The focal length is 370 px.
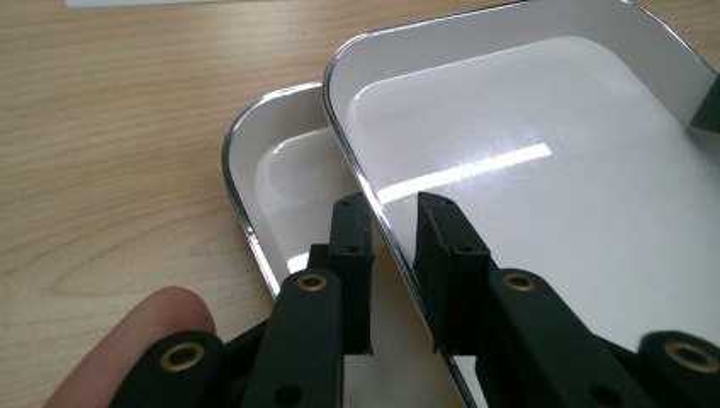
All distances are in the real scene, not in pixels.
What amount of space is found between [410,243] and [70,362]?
0.101 meters

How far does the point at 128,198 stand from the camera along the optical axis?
0.124m

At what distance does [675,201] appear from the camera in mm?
145

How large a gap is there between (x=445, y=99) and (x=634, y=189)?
3.32 inches

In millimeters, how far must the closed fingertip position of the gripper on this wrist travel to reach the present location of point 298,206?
33

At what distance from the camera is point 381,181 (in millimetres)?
132

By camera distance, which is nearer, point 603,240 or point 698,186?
point 603,240

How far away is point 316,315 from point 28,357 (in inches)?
3.65

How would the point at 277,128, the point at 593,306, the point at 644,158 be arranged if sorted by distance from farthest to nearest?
the point at 644,158, the point at 277,128, the point at 593,306

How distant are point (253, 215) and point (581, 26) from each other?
7.31 inches

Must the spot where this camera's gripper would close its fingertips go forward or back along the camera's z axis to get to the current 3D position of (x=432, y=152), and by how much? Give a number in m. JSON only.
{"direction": "forward", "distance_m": 0.031}

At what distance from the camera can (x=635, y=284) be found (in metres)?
0.120

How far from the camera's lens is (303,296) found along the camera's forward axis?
6.4 centimetres

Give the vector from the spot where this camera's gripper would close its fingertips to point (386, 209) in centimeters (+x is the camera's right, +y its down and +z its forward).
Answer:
(-0.1, -0.4, 1.1)

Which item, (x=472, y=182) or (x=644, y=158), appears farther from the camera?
(x=644, y=158)

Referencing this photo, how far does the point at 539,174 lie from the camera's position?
14.5cm

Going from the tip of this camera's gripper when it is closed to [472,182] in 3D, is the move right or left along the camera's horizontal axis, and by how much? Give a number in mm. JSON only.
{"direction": "right", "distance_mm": 32}

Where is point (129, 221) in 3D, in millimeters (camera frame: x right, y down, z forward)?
(-75, 6, 120)

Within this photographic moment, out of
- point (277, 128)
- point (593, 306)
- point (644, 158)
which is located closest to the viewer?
point (593, 306)

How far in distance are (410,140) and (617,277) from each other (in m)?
0.085

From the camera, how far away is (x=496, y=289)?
0.218ft

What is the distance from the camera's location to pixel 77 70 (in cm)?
14.6

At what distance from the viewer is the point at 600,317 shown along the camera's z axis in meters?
0.110

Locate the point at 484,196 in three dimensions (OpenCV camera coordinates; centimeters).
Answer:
(4.6, -0.3, 13.4)

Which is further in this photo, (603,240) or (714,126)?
(714,126)

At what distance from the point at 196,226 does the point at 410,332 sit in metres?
0.078

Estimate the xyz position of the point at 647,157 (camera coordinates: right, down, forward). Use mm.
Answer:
(126, -20, 158)
